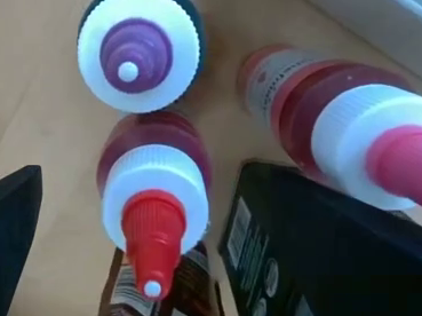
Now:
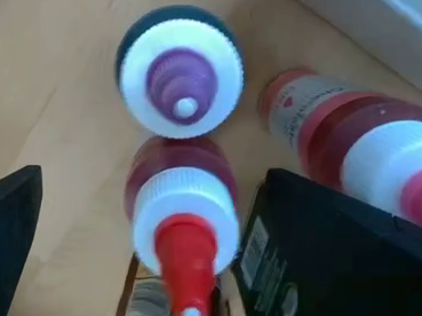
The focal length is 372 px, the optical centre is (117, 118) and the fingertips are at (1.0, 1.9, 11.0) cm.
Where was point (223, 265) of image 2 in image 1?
[193, 240]
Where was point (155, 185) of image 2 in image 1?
[122, 163]
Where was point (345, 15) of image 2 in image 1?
out of view
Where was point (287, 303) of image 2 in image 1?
[270, 279]
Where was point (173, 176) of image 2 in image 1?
[139, 154]
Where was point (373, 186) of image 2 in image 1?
[339, 150]
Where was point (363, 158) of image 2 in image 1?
[329, 124]
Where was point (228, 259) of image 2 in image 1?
[198, 234]
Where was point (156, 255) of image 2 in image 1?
[122, 233]
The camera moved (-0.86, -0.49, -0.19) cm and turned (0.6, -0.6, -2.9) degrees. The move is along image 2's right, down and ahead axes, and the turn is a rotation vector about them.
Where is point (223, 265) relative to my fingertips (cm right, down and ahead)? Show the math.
Same point in image 1: (193, 240)
Lens distortion: small
Corrected for the turn = (193, 240) rotated by (-0.6, 0.6, 2.9) degrees = (191, 248)
Disparity in x = 191 - 223 = -32 px
Pixels from centre = 191 - 117 = 74 px
Depth = (focal length × move right - pixels from centre × move ahead) / disparity = (372 × (-0.86) - 74 × (-0.19)) / (-32) = (-319.92 - (-14.06)) / (-32) = -305.86 / (-32) = 9.6 cm
Right of the camera = (x - centre x) × depth / focal length = (223 - 117) × 9.6 / 372 = 2.7 cm
Down from the camera = (y - centre y) × depth / focal length = (265 - 118) × 9.6 / 372 = 3.8 cm
From the fingertips = (right, down, depth) - fingertips = (2.7, 3.8, 9.6) - (1.0, 1.9, 11.0) = (1.7, 1.9, -1.4) cm
If I closed now, would that point be between the fingertips? maybe
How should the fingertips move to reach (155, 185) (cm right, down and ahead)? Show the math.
Same point in image 1: (122, 163)
Lens distortion: small
Corrected for the turn = (122, 163) rotated by (-0.6, 0.6, 2.9) degrees = (124, 167)
Disparity in x = 124 - 155 = -31 px
Pixels from centre = 124 - 117 = 7 px
Depth = (focal length × move right - pixels from centre × move ahead) / disparity = (372 × (-0.86) - 7 × (-0.19)) / (-31) = (-319.92 - (-1.33)) / (-31) = -318.59 / (-31) = 10.3 cm
Right of the camera = (x - centre x) × depth / focal length = (155 - 117) × 10.3 / 372 = 1.1 cm
Down from the camera = (y - centre y) × depth / focal length = (185 - 118) × 10.3 / 372 = 1.9 cm
From the fingertips = (right, down, depth) - fingertips = (1.1, 1.9, 10.3) - (1.0, 1.9, 11.0) = (0.1, 0.0, -0.7) cm
If I closed now, would that point be between the fingertips? yes
